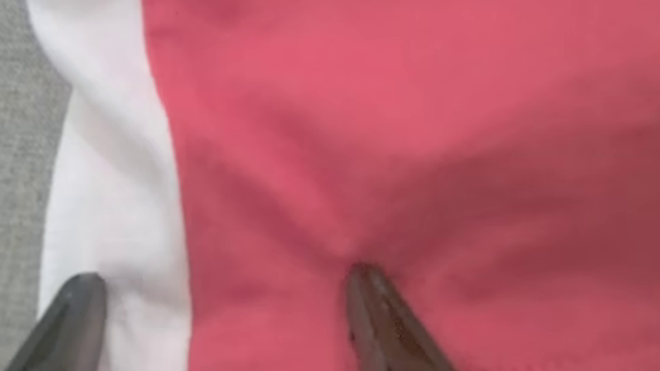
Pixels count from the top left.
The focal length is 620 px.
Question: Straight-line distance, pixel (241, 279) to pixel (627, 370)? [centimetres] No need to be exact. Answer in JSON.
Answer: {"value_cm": 6}

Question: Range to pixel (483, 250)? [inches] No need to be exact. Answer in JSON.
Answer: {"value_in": 4}

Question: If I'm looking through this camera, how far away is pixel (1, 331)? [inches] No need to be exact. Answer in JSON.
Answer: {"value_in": 4}

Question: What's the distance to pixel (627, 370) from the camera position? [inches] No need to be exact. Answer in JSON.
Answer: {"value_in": 4}

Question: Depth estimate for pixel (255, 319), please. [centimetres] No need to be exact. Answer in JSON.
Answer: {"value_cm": 10}

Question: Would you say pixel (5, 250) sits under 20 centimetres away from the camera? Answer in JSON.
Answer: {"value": true}

